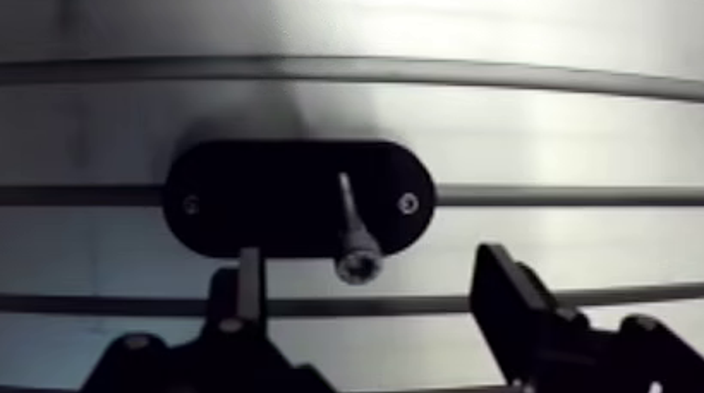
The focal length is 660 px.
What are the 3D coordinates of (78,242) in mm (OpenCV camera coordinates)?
(-110, 19, 250)

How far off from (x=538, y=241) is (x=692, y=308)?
10.9cm

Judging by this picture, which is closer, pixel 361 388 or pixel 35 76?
pixel 35 76

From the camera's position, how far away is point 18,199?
9.59 inches

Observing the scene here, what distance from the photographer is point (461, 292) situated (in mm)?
282

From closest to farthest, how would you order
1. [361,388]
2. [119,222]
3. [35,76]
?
[35,76], [119,222], [361,388]

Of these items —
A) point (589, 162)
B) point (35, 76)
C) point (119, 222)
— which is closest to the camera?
point (35, 76)

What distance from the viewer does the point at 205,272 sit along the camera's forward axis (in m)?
0.261

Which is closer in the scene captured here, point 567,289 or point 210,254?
point 210,254

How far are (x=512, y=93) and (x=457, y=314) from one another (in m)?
0.099

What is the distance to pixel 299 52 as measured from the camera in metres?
0.238

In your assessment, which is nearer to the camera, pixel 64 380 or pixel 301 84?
pixel 301 84

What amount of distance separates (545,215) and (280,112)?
12.2 centimetres

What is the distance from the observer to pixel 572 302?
0.295 metres

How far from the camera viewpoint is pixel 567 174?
272 mm

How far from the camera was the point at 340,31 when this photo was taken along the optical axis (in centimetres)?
23.8

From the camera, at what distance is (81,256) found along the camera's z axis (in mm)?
252

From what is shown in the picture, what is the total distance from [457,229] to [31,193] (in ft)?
0.577

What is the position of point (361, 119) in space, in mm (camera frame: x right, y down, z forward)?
(4, -29, 251)

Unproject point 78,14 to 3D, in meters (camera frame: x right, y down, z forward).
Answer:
(-0.099, -0.068, 0.220)

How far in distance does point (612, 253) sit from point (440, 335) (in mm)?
89

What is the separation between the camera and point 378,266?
0.693 ft

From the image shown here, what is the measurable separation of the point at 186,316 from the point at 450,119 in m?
0.136
